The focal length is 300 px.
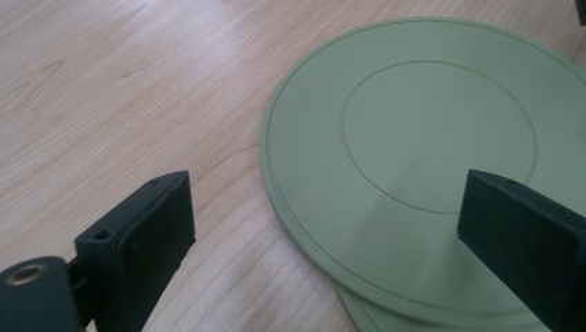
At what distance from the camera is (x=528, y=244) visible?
0.07 metres

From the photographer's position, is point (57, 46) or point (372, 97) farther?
point (57, 46)

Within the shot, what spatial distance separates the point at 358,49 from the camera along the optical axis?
0.546ft

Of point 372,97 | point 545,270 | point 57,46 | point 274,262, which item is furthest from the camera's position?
point 57,46

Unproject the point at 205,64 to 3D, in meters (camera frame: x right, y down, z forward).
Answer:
(-0.056, -0.065, 0.190)

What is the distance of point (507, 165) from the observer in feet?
0.41

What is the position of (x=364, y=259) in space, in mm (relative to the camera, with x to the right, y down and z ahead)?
(27, 35, 114)

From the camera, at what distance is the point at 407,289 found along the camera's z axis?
0.352ft

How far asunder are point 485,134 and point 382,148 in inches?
1.83

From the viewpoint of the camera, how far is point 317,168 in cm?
13.3

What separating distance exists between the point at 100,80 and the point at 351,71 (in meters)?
0.16

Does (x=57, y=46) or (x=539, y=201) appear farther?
(x=57, y=46)

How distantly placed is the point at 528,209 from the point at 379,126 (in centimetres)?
8.0

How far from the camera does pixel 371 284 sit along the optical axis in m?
0.11

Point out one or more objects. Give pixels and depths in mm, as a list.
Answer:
- top plate (415, 159): 130 mm

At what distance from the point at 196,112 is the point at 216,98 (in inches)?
0.55

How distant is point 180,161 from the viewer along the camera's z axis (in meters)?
0.16

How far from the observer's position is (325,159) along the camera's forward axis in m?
0.14
